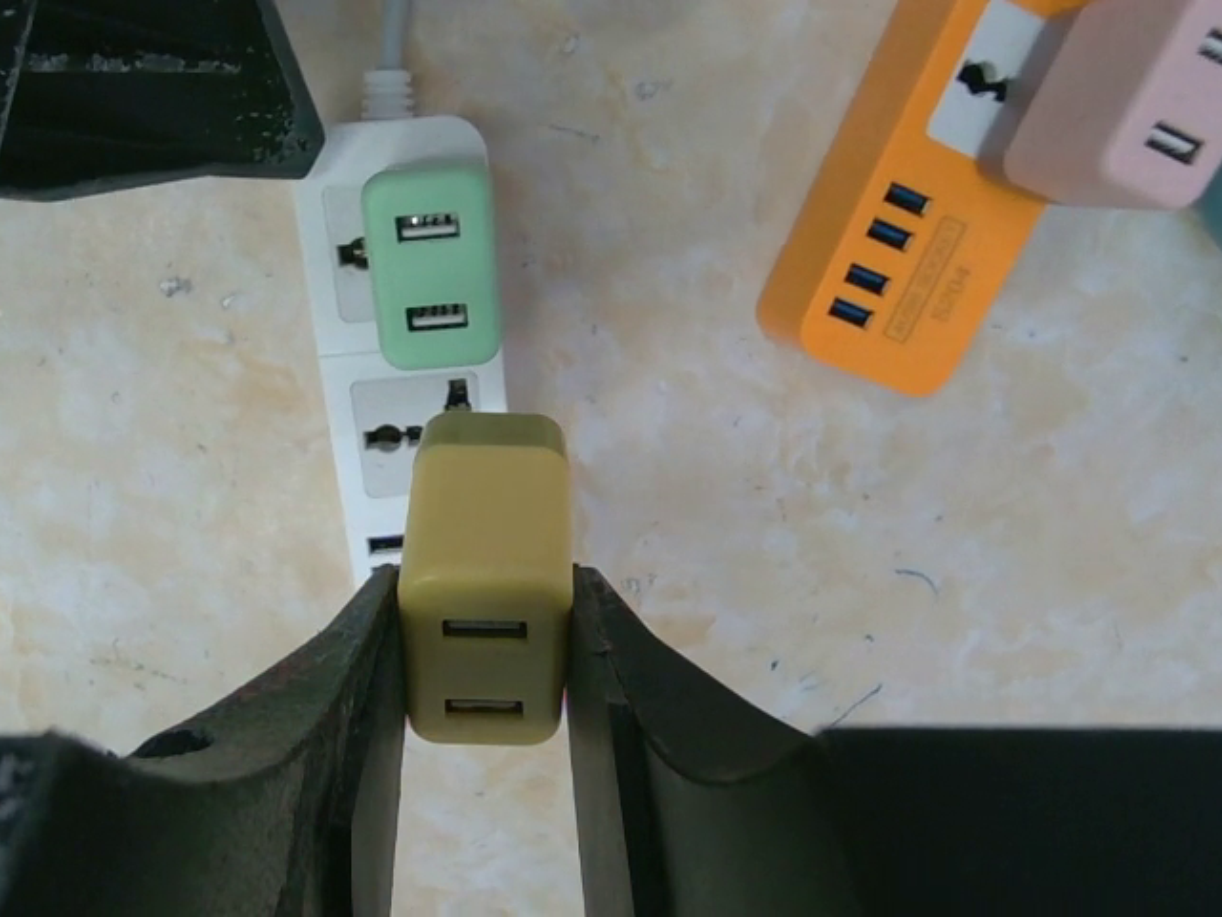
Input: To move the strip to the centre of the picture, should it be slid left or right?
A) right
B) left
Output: A)
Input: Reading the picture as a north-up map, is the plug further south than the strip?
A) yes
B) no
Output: A)
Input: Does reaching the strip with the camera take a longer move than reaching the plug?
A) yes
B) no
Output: A)
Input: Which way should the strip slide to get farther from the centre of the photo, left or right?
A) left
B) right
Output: A)
